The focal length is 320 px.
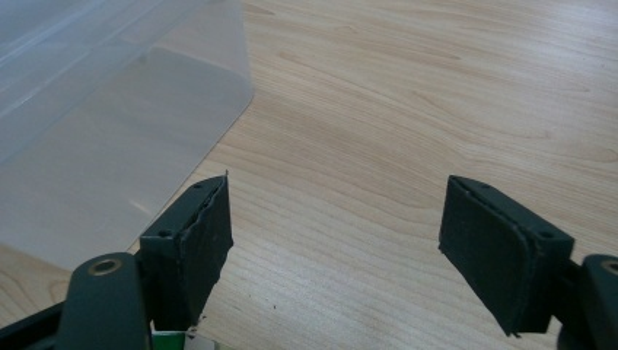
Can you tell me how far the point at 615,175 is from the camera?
0.200 m

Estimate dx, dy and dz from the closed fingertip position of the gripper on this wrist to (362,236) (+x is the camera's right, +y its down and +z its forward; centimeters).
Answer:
(2.1, 2.9, 6.6)

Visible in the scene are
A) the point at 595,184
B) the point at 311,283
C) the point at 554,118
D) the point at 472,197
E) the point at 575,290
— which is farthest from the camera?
the point at 554,118

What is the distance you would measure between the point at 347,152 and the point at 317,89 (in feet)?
0.212

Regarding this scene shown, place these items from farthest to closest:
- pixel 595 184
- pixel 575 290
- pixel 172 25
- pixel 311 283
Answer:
pixel 595 184
pixel 311 283
pixel 172 25
pixel 575 290

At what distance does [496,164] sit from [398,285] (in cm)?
10.8

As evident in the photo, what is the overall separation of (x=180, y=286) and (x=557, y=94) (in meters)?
0.293

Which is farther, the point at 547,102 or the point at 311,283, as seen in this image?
the point at 547,102

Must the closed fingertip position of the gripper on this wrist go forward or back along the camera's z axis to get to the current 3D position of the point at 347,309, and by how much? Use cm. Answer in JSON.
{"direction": "forward", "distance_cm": 4.5}

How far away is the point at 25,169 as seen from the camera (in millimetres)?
111

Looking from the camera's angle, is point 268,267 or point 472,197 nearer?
point 472,197

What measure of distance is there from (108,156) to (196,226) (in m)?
0.097

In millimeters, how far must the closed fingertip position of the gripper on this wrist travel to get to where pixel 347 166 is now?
95

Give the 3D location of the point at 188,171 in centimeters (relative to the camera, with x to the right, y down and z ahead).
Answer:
(-7.6, -0.2, 20.0)

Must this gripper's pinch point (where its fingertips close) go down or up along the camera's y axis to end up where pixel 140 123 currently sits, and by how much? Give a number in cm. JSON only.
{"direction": "up", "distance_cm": 3.1}

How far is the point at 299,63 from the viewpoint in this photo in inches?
10.43

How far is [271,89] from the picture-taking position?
24.7cm

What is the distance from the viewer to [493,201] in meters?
0.079

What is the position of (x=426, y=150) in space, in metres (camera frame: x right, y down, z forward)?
(0.079, -0.016, 0.212)

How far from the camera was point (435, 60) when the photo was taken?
0.265 meters

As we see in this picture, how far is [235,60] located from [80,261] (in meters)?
0.143

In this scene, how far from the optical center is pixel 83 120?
12.3cm

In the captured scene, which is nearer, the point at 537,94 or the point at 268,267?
the point at 268,267

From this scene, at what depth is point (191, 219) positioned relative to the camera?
2.83 inches

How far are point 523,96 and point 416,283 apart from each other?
17.6 centimetres

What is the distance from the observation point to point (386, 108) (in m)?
0.234

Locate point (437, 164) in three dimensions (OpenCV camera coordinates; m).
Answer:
(0.084, -0.007, 0.206)
